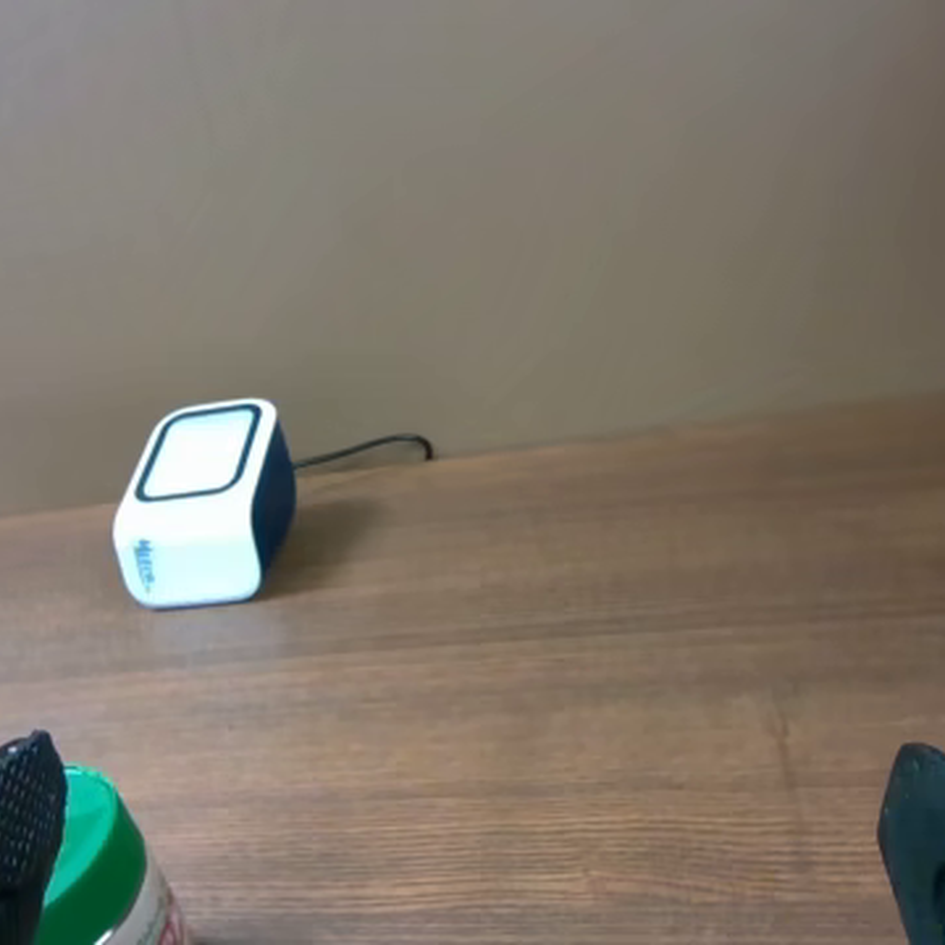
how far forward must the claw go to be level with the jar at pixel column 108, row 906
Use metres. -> 0.087
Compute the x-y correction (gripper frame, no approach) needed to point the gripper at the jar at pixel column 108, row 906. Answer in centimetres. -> left by 10.0; down by 13.3
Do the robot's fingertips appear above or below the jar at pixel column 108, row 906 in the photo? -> above
